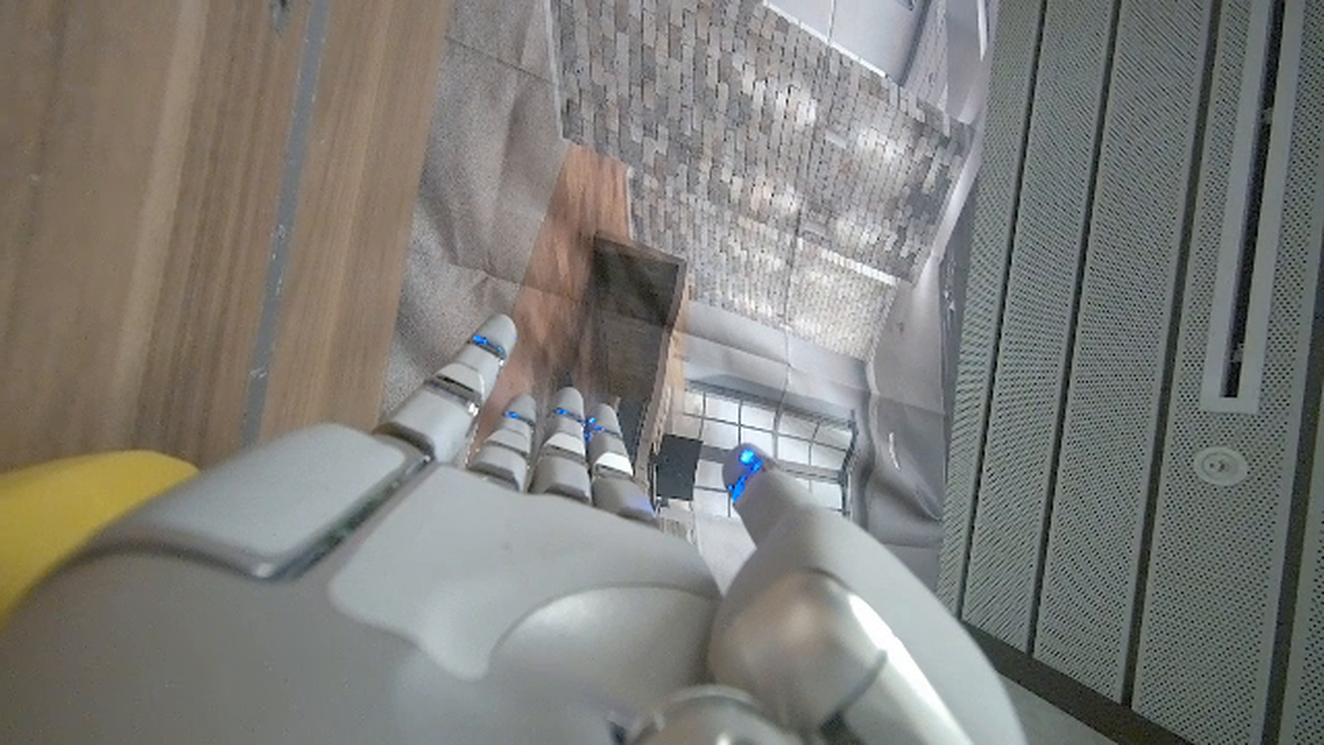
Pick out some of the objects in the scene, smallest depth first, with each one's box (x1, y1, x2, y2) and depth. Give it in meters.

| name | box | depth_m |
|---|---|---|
| black monitor | [654, 435, 703, 501] | 0.602 |
| window | [672, 387, 852, 517] | 0.675 |

